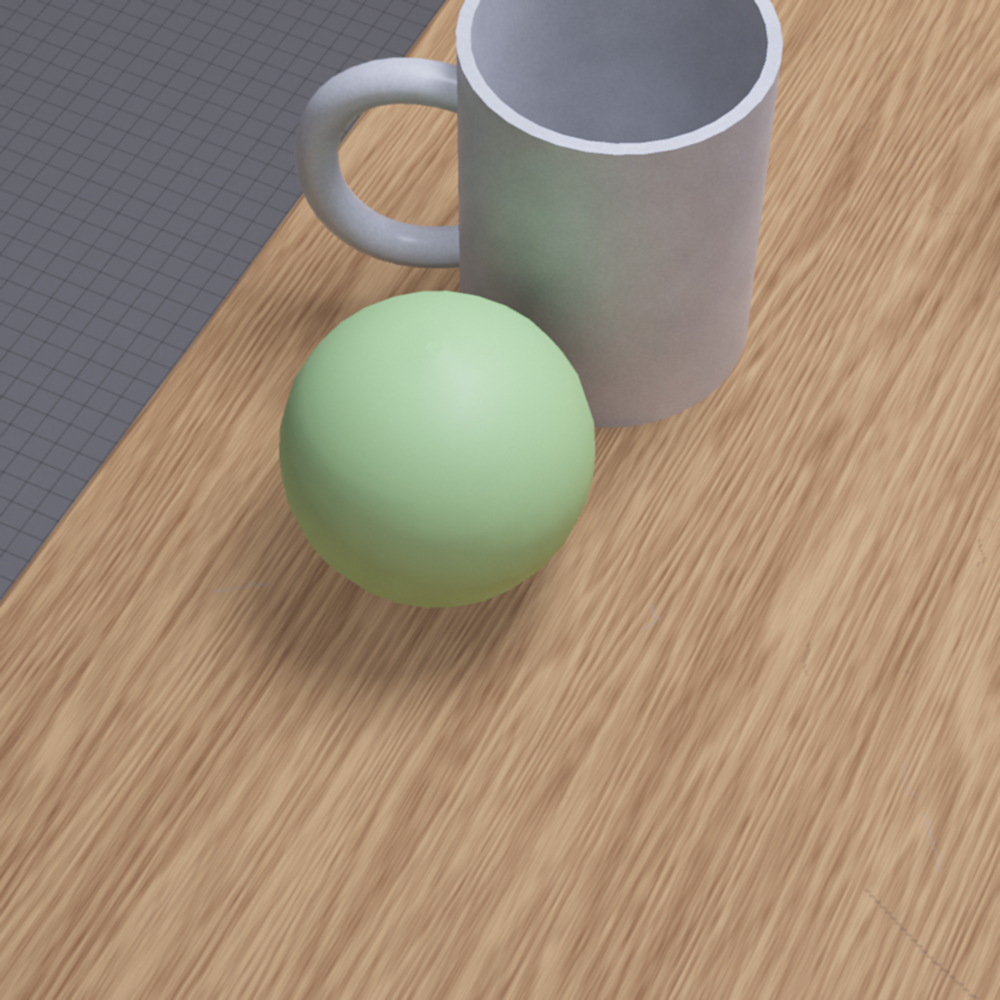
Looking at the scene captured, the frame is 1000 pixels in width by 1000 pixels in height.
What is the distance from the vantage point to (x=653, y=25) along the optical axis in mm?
585

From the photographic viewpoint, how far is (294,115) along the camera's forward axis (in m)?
1.87

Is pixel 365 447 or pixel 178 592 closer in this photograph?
pixel 365 447

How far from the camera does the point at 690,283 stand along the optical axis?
0.56 metres

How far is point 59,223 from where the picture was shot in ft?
5.92

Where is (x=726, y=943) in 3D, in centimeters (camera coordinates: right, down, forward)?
(4.5, 8.9, 52.0)

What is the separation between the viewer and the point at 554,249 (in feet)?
1.82

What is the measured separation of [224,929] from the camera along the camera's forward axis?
52.1 centimetres

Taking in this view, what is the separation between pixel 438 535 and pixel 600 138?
0.14 m

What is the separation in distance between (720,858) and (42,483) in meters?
1.19

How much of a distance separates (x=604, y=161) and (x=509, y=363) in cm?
4.6

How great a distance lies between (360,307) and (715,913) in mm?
179

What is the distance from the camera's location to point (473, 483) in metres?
0.52

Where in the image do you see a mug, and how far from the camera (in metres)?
[579, 210], 0.541 metres

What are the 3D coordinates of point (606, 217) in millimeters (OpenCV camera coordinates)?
(22, -59, 542)

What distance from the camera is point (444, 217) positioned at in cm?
63.7

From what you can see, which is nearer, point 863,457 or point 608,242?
point 608,242
